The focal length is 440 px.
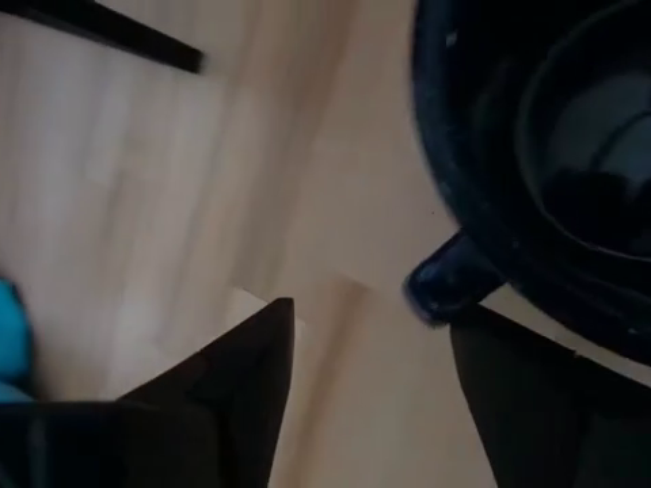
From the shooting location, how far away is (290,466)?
0.198 metres

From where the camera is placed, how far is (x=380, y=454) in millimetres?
177

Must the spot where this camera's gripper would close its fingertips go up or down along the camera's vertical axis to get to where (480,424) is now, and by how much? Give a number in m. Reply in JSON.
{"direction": "down", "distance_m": 0.017}

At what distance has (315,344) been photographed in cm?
19.0

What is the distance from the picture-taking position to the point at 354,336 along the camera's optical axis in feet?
0.594

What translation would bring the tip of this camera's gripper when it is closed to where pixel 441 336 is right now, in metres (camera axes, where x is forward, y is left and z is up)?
(0.055, -0.030, -0.015)

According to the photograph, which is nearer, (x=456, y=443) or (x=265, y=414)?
(x=265, y=414)

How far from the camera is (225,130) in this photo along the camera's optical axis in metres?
0.208

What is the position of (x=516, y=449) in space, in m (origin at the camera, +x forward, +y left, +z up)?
(0.075, -0.033, -0.036)

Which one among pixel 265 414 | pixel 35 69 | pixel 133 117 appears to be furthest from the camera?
pixel 35 69

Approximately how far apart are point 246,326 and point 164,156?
16.4 cm

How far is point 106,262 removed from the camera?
0.249 metres

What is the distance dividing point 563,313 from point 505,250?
0.014 m

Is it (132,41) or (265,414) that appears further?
(132,41)

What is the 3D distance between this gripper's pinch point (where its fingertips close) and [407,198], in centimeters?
7.3

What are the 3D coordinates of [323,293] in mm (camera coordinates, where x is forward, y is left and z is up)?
(187, 1, -21)

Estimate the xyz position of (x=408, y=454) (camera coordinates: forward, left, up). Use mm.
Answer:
(172, -33, -84)

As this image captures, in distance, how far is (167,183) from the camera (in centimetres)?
22.6

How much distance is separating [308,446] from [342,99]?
0.150 metres

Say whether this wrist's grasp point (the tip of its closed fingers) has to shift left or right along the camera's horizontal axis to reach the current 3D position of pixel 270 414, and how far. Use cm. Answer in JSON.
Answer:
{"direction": "left", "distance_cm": 2.4}

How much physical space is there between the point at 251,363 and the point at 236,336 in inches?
0.50

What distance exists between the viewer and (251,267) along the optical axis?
203mm

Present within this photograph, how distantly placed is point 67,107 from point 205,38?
108 mm

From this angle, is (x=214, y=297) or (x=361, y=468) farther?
(x=214, y=297)

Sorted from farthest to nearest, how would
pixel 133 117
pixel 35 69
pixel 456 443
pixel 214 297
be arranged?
pixel 35 69
pixel 133 117
pixel 214 297
pixel 456 443

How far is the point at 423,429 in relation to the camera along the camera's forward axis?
0.169m
